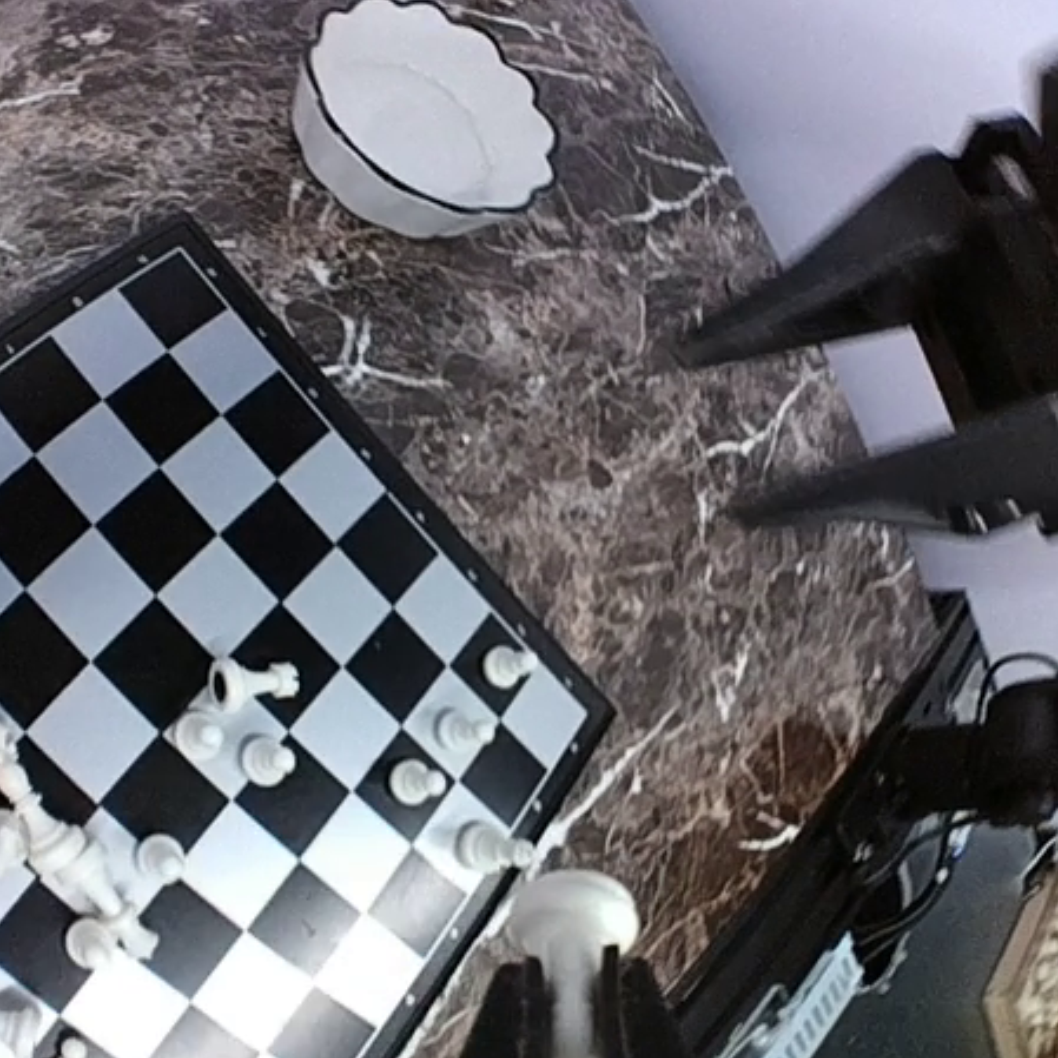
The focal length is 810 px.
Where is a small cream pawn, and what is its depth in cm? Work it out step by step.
Pixel: (415, 783)
Edges: (387, 782), (446, 782)
Size in the image = 446 - 387 = 59 px
True size ~ 2.1 cm
Distance = focal length * true size / size in the image = 810 * 2.1 / 59 = 28.8 cm
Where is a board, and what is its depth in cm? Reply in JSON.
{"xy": [133, 491], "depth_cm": 24.6}
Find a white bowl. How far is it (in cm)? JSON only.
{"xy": [425, 135], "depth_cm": 37.3}
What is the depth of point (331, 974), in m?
0.25
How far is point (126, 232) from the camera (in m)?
0.27
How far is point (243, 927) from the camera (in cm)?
23.7
